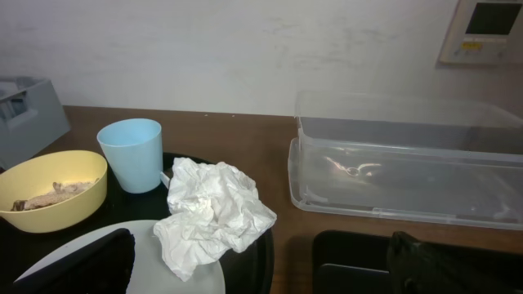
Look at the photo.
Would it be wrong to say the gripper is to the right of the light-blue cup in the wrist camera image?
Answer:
No
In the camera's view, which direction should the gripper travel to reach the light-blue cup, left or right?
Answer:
Left
